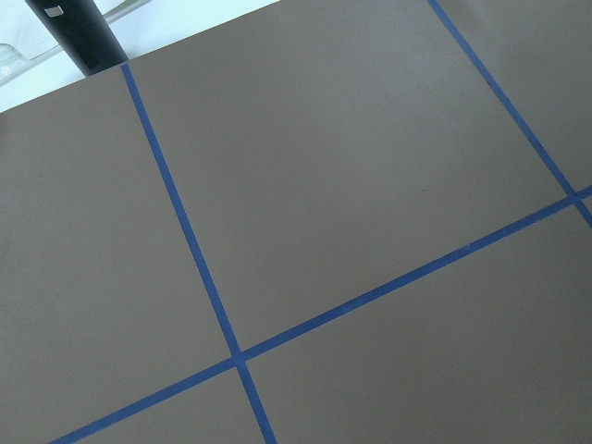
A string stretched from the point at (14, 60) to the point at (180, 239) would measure 46.9 cm.
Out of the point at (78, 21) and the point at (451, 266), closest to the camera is the point at (451, 266).
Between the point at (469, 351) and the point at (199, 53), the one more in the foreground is the point at (469, 351).
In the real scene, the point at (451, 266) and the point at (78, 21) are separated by 55.0 cm, point to point.
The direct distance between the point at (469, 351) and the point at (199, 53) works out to 47.5 cm.
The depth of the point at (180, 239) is 48.0 cm.
